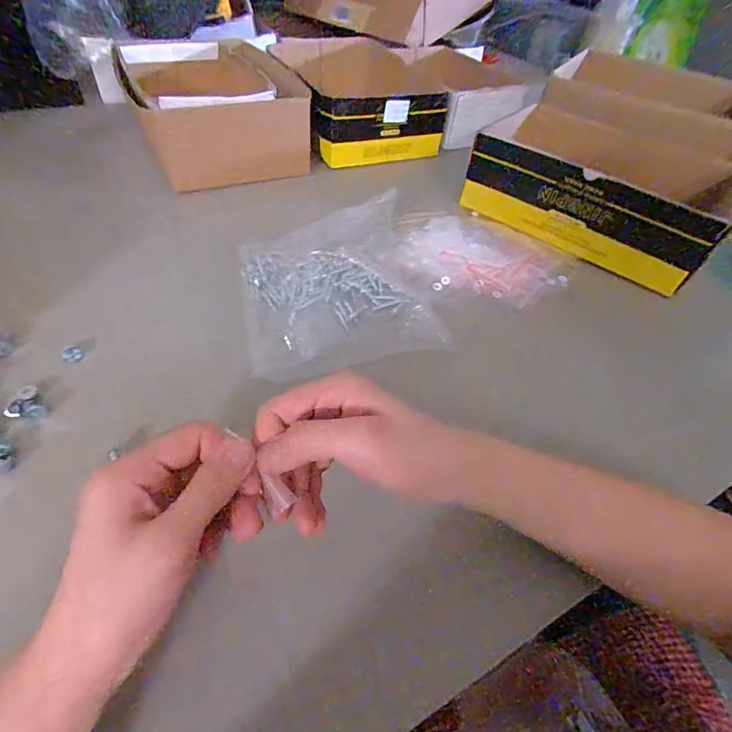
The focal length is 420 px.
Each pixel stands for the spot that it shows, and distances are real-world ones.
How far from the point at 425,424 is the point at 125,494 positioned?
25.7 centimetres

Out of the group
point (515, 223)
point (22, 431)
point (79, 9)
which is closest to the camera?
point (22, 431)

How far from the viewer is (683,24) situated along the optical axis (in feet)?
3.889

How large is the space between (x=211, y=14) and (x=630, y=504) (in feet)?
3.102

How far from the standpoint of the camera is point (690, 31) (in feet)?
3.864

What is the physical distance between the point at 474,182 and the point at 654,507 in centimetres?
45.3

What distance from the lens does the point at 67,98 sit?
2.428ft

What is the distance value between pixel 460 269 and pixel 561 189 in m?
0.169

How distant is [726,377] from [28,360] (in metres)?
0.813

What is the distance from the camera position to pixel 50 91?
0.728m

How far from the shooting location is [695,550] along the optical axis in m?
0.283

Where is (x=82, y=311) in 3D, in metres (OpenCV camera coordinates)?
(-0.299, -0.057, 0.439)

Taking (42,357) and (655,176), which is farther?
(655,176)

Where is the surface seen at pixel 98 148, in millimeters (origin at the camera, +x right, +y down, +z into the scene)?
(-509, -413, 790)

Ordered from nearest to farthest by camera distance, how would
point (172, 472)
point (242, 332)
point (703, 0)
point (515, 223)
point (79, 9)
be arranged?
point (172, 472) < point (242, 332) < point (515, 223) < point (79, 9) < point (703, 0)

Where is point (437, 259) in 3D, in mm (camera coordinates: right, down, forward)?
(89, -133, 518)

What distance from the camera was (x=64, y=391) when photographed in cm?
35.8

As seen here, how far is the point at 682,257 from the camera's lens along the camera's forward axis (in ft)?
1.576

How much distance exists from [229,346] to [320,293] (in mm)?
112

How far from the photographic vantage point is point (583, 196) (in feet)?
1.671

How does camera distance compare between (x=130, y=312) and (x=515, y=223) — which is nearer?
(x=130, y=312)

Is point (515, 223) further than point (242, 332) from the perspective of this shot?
Yes

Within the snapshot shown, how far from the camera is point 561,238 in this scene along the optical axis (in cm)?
53.7
